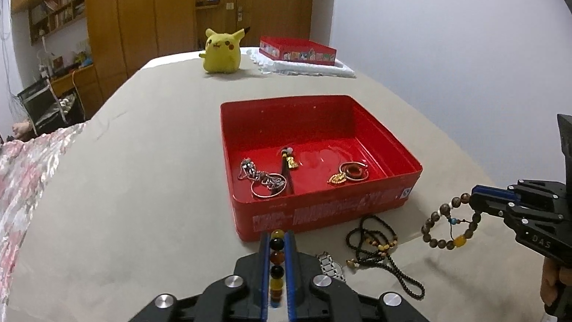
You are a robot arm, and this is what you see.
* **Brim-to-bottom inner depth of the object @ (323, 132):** 64 mm
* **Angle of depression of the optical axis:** 38°
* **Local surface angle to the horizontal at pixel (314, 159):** 1°
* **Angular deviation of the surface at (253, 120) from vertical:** 8°
